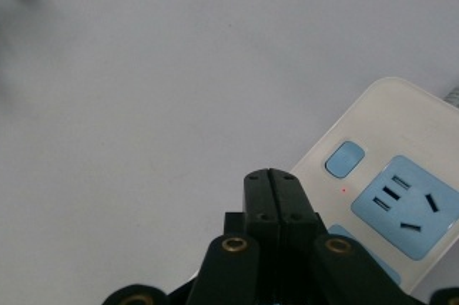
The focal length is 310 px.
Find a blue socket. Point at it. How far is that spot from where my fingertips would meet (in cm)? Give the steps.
Where the fingertips would meet: pixel (260, 194), depth ≈ 11.2 cm
Blue socket: pixel (409, 204), depth ≈ 12.8 cm
Ahead = object depth − fingertip depth = 12.8 − 11.2 = 1.6 cm
Right of the fingertips ≈ 6.3 cm
Down from the fingertips ≈ 0.5 cm
Distance = √(ahead² + right² + down²) = √(1.6² + 6.3² + 0.5²) = 6.5 cm
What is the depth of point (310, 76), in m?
0.19
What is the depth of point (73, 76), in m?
0.25
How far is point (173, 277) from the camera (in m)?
0.18
